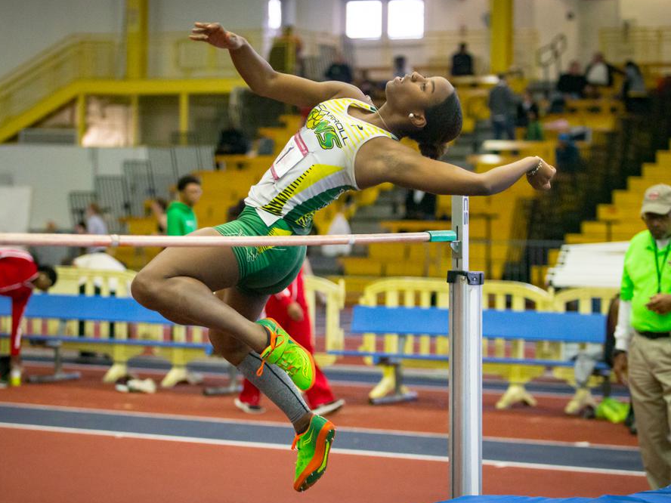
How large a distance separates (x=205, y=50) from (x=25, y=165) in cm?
491

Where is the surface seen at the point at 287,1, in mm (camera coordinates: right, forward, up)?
(-1231, 25726, 6404)

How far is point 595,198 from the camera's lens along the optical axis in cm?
1687

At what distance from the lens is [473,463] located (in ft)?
13.3

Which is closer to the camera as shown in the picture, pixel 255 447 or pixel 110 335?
pixel 255 447

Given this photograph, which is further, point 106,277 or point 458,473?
point 106,277

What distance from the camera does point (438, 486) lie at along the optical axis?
5797mm

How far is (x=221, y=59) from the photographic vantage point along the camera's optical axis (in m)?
23.2

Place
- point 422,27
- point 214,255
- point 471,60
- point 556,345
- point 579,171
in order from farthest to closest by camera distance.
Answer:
point 422,27
point 471,60
point 579,171
point 556,345
point 214,255

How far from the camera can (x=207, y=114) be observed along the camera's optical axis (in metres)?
23.7

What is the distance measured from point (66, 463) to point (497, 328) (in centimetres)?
389

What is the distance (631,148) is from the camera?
17.3 meters

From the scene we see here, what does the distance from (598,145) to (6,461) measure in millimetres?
13630

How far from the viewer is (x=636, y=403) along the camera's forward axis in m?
5.56

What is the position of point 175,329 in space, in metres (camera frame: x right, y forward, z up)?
(-1.53, 9.59, -0.75)

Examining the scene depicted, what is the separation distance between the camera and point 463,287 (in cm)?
405

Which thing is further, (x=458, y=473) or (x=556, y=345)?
(x=556, y=345)

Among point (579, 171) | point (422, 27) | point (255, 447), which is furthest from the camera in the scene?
point (422, 27)

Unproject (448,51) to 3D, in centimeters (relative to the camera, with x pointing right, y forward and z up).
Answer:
(286, 2546, 506)

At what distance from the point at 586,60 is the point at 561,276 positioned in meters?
16.8

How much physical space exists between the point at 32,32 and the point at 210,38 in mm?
22049

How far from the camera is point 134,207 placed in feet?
71.8

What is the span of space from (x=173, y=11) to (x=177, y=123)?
2707 millimetres
